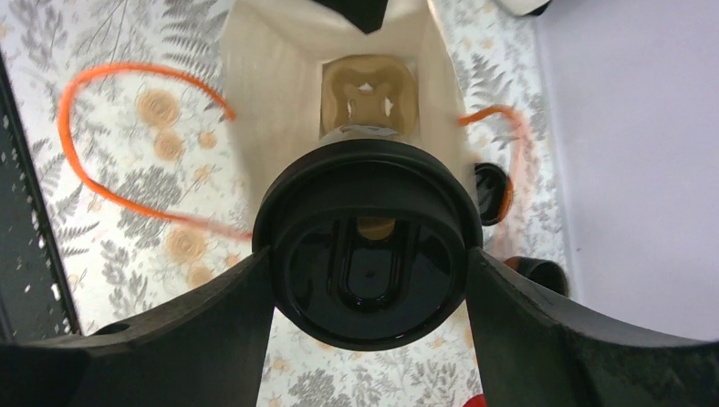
[request] So how far away from us is pixel (659, 113) in this picture? Reply in plain English.
[reply] That's 54cm.
[request] What's the distance to pixel (593, 91) from the camera position? Reply in plain English.
[reply] Close to 61cm.
[request] i need the depth for pixel (117, 242)
Reply in plain English.
[reply] It's 41cm away.
